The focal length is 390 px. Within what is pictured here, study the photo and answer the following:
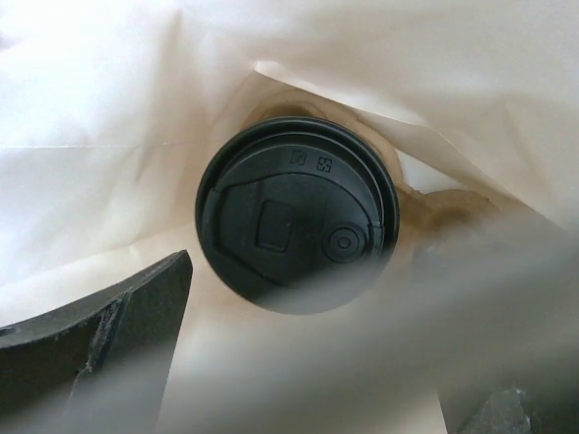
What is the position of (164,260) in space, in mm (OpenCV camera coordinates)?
(-43, 15, 135)

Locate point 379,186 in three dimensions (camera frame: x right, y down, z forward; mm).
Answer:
(35, -12, 148)

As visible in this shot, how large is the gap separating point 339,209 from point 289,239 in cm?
2.4

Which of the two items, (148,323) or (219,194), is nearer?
(148,323)

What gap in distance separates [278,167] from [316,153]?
1.6 centimetres

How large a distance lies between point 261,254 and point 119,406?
0.078 metres

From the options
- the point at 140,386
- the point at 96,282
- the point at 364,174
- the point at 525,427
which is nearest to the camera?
the point at 525,427

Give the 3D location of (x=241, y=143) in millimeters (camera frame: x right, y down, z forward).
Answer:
(-18, -28, 149)

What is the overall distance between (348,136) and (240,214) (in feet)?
0.174

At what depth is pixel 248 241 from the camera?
160mm

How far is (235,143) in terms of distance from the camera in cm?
14.9

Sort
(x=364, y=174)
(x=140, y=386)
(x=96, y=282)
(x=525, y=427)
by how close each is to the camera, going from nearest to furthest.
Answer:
(x=525, y=427), (x=140, y=386), (x=364, y=174), (x=96, y=282)

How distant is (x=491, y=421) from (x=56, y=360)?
9.1cm

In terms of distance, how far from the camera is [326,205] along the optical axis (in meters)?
0.150

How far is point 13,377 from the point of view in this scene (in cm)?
6.1

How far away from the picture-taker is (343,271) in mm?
153

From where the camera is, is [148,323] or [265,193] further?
[265,193]

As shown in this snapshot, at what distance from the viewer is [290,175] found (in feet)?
0.493

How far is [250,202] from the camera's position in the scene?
15.7cm

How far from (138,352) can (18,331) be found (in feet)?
0.110

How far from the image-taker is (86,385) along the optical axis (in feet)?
0.264

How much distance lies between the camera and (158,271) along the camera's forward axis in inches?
4.77

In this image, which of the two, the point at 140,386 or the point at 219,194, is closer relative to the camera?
the point at 140,386
